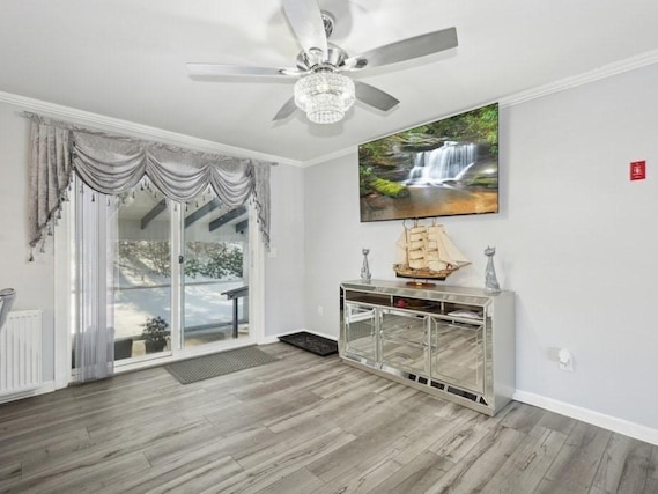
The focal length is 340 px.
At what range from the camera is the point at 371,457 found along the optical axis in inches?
79.9

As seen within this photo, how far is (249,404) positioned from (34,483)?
1.29 metres

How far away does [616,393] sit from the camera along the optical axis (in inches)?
88.3

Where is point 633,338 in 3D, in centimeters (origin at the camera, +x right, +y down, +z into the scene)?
(202, 61, 219)

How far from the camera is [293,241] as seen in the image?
474 centimetres

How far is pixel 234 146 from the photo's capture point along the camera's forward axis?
410 centimetres

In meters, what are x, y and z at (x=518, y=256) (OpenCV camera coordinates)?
(1.55, 0.07, 2.71)

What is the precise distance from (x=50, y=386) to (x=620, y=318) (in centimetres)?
449

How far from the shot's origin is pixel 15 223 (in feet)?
9.48

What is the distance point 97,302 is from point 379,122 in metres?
3.17

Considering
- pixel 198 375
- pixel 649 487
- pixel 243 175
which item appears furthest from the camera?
pixel 243 175

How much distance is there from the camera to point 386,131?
3.55 metres

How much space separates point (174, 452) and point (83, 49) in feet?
8.43

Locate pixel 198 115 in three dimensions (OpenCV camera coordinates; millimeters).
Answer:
(-1208, -1223, 3168)

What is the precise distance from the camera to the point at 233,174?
13.2ft

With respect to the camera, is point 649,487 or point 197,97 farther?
point 197,97

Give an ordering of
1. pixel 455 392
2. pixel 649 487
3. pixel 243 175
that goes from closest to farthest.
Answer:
1. pixel 649 487
2. pixel 455 392
3. pixel 243 175

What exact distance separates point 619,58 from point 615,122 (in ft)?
1.32

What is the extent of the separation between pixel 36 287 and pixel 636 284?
459cm

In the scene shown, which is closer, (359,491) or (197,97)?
(359,491)

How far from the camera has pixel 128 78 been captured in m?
2.51

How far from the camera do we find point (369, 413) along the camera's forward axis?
255 centimetres

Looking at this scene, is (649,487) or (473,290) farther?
(473,290)
